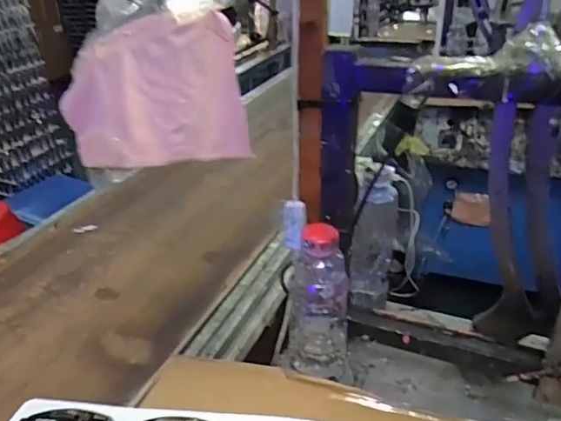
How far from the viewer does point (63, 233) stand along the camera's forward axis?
39.73 inches

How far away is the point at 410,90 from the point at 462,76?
0.145 feet

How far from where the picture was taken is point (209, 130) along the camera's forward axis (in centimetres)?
43.3

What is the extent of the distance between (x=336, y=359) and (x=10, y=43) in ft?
8.401

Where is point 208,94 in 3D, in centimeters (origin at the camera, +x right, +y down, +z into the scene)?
(-6.2, -10.0, 42.5)

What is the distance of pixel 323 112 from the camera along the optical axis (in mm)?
506

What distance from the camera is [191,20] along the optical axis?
403mm

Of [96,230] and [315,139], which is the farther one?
[96,230]

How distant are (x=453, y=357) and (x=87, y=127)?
472 millimetres

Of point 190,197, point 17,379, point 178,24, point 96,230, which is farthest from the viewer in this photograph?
point 190,197

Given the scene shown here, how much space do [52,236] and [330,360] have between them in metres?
0.681

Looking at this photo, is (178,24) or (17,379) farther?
(17,379)

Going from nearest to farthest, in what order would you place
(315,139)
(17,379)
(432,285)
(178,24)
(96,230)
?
(178,24), (315,139), (17,379), (96,230), (432,285)

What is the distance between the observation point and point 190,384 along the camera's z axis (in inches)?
24.01

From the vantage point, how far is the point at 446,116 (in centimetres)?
174.7

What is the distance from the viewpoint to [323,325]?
0.552m

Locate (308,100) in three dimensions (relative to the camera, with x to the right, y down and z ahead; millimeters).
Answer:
(28, -112, 506)

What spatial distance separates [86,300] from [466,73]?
2.228 ft

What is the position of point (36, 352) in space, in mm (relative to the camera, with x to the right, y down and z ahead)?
(-363, 211, 722)

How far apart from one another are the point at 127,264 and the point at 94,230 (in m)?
0.158

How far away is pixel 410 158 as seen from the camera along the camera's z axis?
1744 millimetres

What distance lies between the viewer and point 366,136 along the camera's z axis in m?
1.511

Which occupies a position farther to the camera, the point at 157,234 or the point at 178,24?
the point at 157,234
